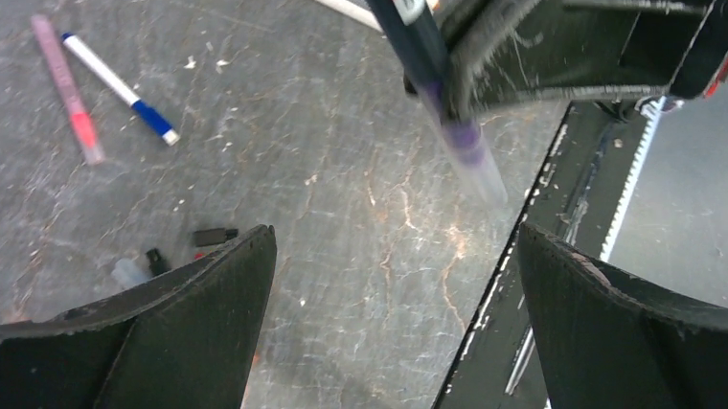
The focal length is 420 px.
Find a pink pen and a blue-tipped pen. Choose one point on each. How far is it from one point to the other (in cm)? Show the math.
Pink pen: at (69, 93), depth: about 31.0 cm
Blue-tipped pen: at (122, 87), depth: about 32.4 cm
Gap across the image: about 3.2 cm
Depth gap = 32.4 - 31.0 = 1.4 cm
Straight-line distance = sqrt(gap across the image^2 + depth gap^2) = sqrt(3.2^2 + 1.4^2) = 3.5 cm
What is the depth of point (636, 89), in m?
0.120
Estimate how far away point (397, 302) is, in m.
0.394
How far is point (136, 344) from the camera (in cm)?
7.0
